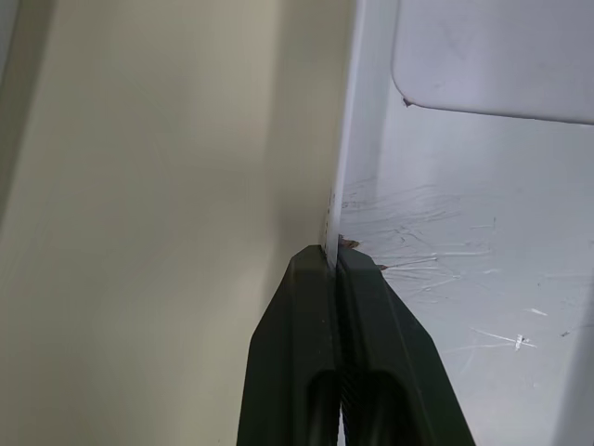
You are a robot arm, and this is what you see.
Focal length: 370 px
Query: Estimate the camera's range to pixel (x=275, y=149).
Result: It's roughly 10.9 cm from the lens.
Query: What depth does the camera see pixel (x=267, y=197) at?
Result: 11.0 cm or so.
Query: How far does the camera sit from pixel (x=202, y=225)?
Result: Roughly 11.0 cm.
